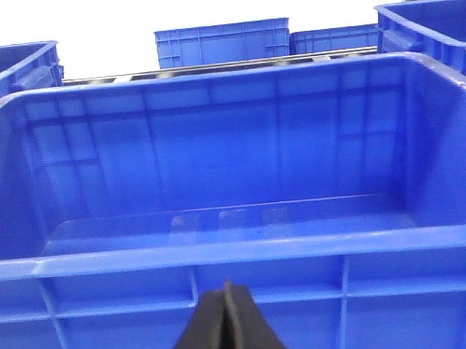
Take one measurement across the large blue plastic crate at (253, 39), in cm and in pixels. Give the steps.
Physical span ~ 39.9 cm
Opposite edges: (157, 50), (288, 36)
Apparent span = sqrt((288 - 157)**2 + (50 - 36)**2) = 132 px
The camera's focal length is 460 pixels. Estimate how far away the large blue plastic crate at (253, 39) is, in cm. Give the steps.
Depth = focal length * physical span / apparent span = 460 * 39.9 / 132 = 139.0 cm
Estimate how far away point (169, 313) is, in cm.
21.6
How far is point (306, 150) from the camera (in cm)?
49.9
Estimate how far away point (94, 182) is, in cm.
52.1
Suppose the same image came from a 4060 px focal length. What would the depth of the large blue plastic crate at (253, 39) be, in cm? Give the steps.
Depth = focal length * physical span / apparent span = 4060 * 39.9 / 132 = 1227.2 cm
